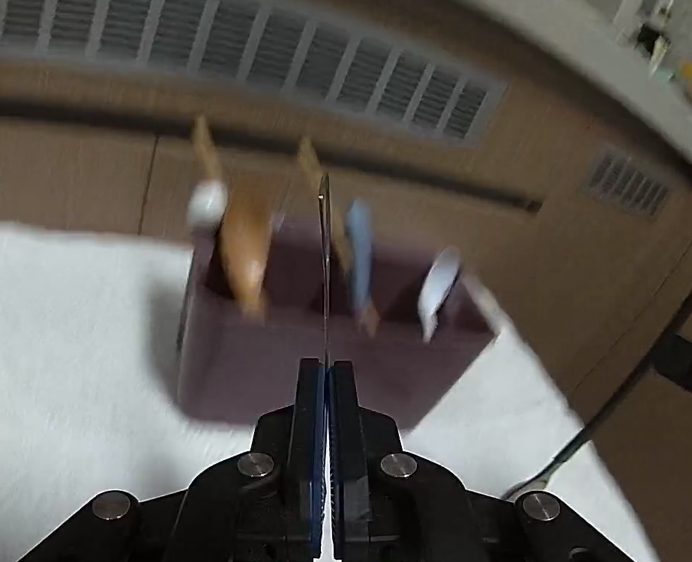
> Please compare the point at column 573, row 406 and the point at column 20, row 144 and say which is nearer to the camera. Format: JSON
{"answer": "point at column 20, row 144"}
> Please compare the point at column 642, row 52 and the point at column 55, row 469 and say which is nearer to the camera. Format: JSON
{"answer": "point at column 55, row 469"}
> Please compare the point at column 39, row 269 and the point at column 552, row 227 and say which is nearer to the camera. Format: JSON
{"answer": "point at column 39, row 269"}
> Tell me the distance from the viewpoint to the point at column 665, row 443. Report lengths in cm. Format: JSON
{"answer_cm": 69.1}
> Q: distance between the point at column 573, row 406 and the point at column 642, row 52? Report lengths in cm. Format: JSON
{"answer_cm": 83.1}
